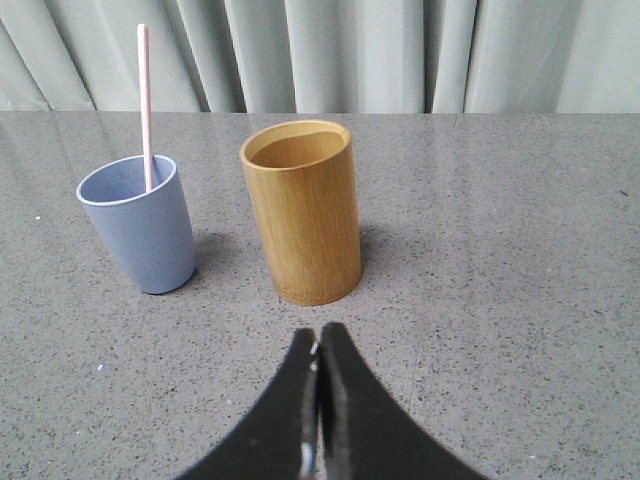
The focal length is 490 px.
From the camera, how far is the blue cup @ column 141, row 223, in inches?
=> 14.9 in
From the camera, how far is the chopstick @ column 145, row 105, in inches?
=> 16.0 in
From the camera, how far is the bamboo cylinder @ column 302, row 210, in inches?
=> 13.5 in
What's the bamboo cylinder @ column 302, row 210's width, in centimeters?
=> 7.7 cm
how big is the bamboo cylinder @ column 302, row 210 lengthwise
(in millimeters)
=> 148 mm
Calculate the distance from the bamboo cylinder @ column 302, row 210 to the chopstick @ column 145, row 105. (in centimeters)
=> 17.0 cm
